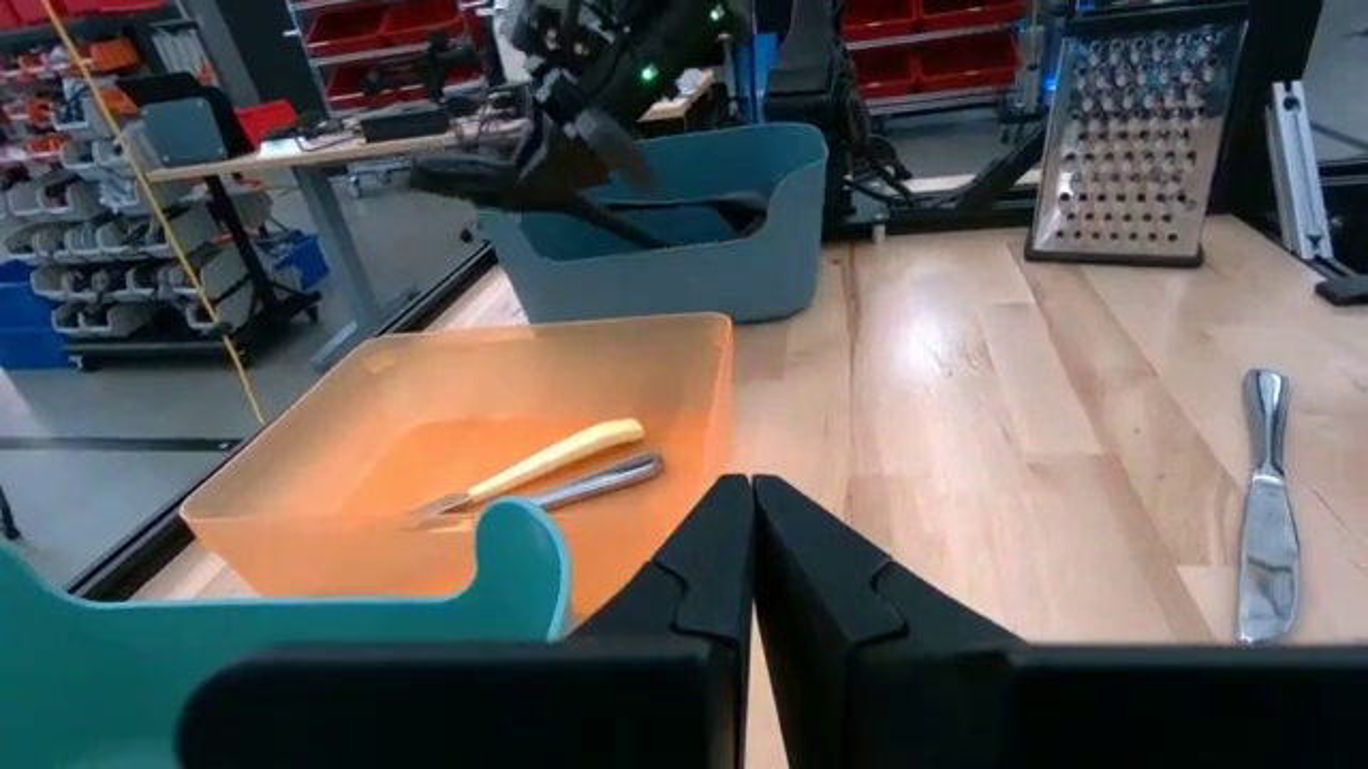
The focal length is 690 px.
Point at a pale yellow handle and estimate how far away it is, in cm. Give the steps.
Location: (610, 434)
Endpoints: (469, 491), (640, 423)
Size in pixels = sqrt((640 - 469)^2 + (491 - 423)^2) = 184 px
True size ≈ 11.1 cm
Depth = focal length * true size / size in pixels = 690 * 11.1 / 184 = 41.6 cm
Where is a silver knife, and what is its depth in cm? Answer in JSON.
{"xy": [1270, 552], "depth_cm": 30.4}
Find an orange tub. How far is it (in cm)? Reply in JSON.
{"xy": [439, 404], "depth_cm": 48.9}
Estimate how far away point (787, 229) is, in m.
0.52
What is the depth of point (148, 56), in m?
2.59
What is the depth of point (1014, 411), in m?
0.42
